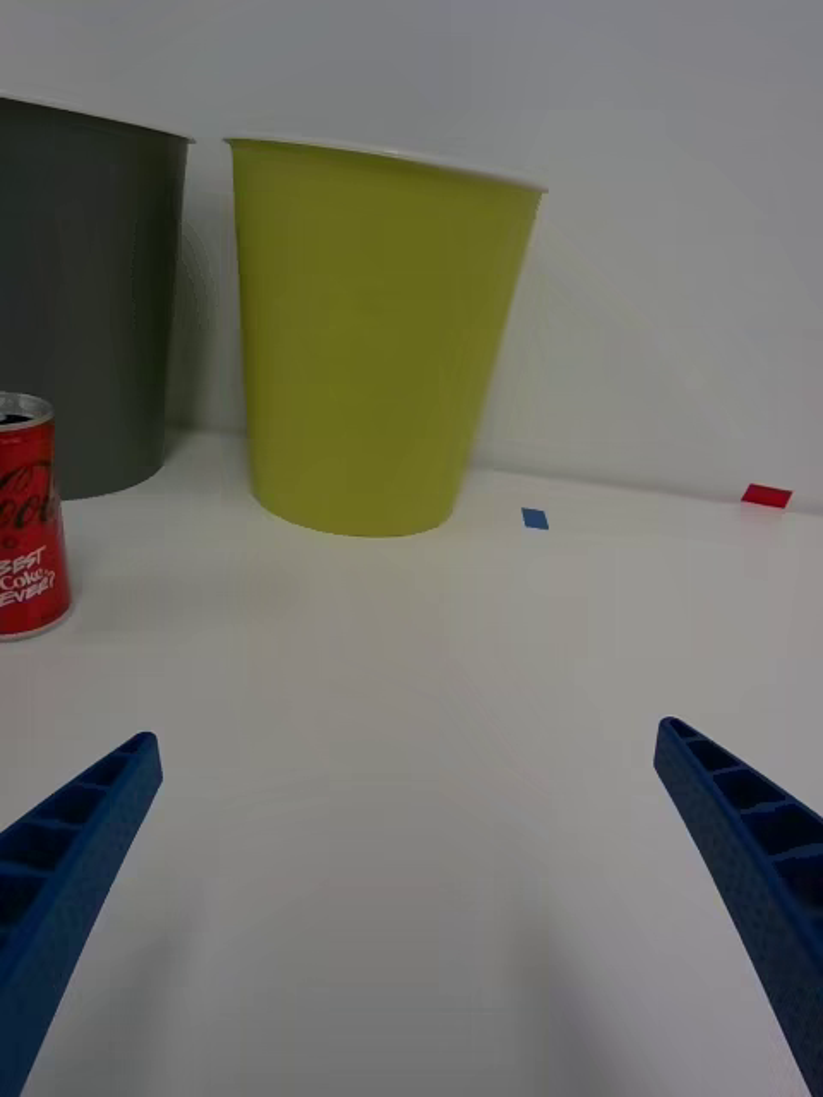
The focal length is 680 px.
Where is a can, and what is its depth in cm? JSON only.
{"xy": [35, 588], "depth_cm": 30.3}
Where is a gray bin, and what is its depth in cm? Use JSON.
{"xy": [90, 237], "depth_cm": 37.7}
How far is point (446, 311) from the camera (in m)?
0.40
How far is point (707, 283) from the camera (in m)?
0.55
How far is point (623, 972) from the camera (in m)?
0.21
